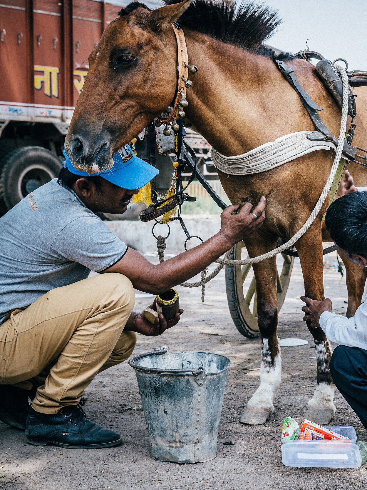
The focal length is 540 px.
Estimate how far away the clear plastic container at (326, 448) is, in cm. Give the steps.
Endpoints: (281, 449), (359, 450)
Real span ≈ 33.2 cm
Apparent span = √((359 − 281)² + (450 − 449)²) = 78 px
Depth = focal length × real span ÷ apparent span = 540 × 33.2 ÷ 78 = 229.8 cm
